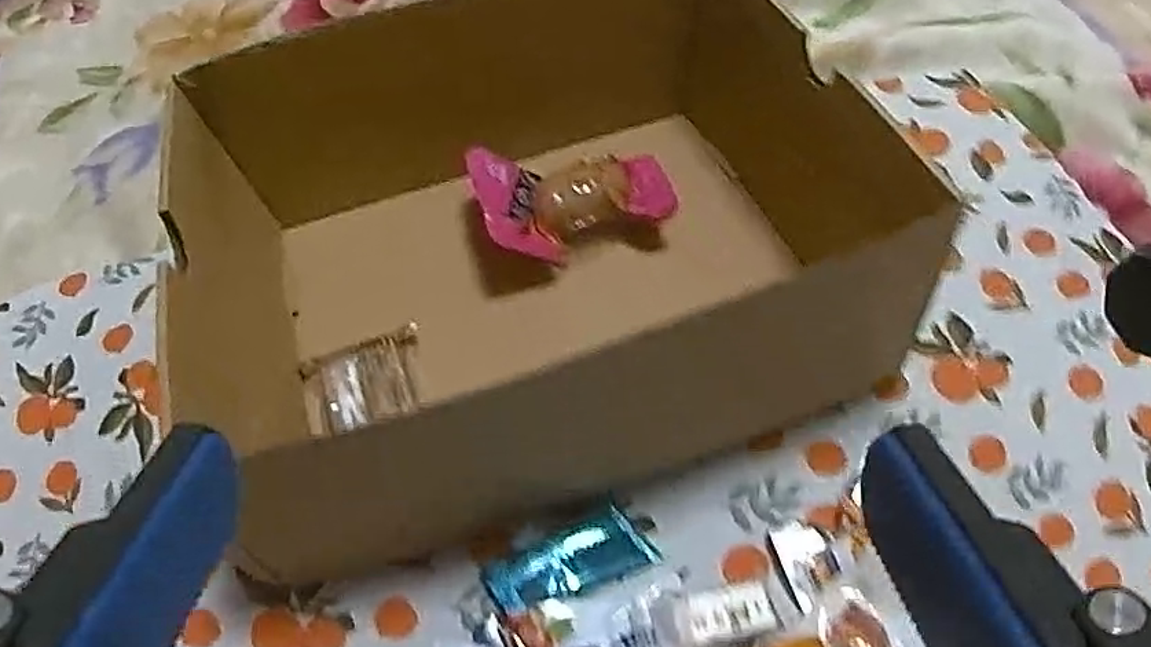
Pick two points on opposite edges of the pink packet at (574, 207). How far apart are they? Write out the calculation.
True span ≈ 10.3 cm
Endpoints: (478, 203), (672, 213)
Apparent span = sqrt((672 - 478)^2 + (213 - 203)^2) = 194 px
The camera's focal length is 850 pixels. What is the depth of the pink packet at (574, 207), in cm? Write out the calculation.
Distance = focal length * true span / apparent span = 850 * 10.3 / 194 = 45.1 cm
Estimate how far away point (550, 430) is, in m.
0.300
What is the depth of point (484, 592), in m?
0.335
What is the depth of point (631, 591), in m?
0.324
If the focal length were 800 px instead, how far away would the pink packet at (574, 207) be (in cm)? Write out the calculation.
Distance = focal length * true span / apparent span = 800 * 10.3 / 194 = 42.5 cm
